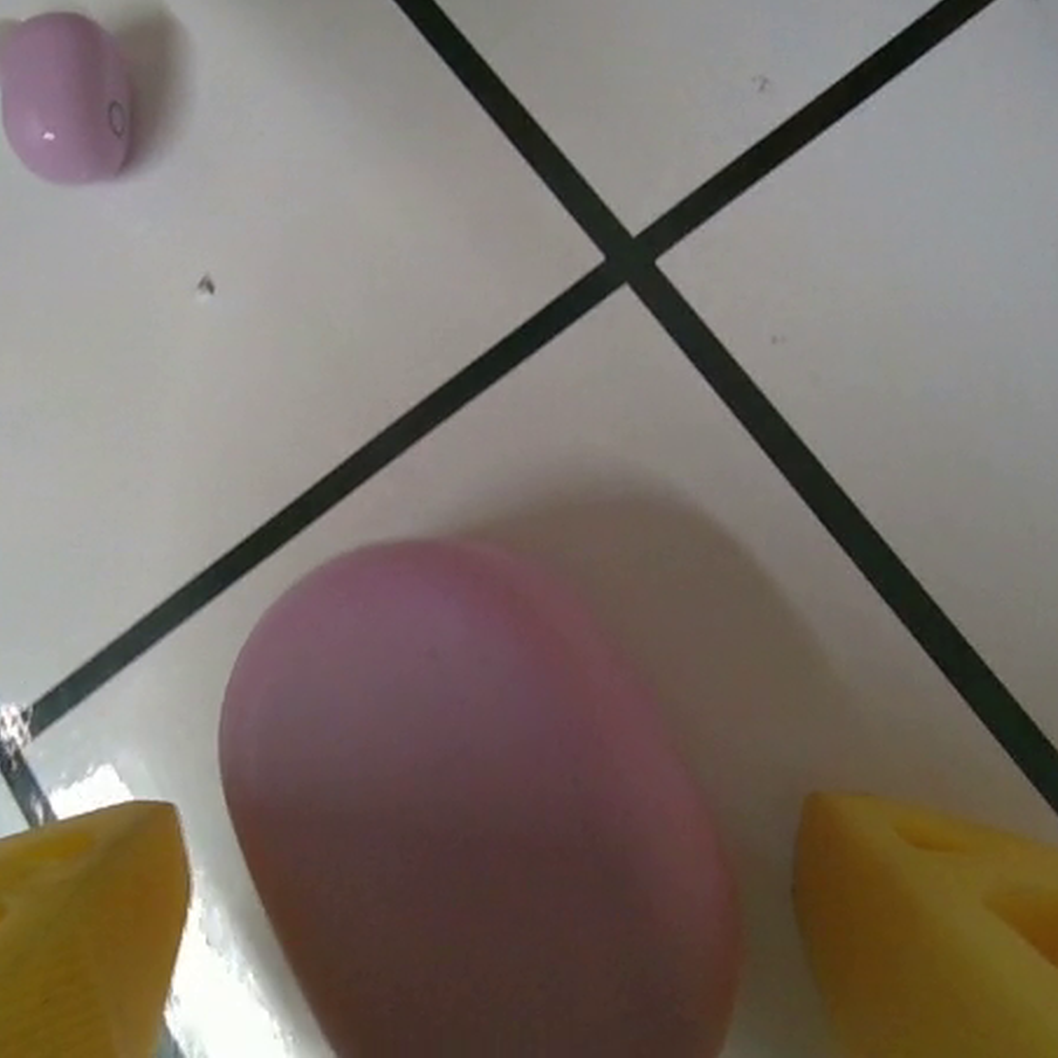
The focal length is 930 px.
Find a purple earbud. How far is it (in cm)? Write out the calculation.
Location: (66, 94)
Edge pixels: (45, 12), (85, 183)
Apparent size = √((85 - 45)² + (183 - 12)²) = 176 px
Physical size ≈ 2.2 cm
Distance from the camera = focal length · physical size / apparent size = 930 · 2.2 / 176 = 11.6 cm
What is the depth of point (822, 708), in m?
0.098
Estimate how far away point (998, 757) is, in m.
0.094
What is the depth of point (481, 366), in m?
0.111
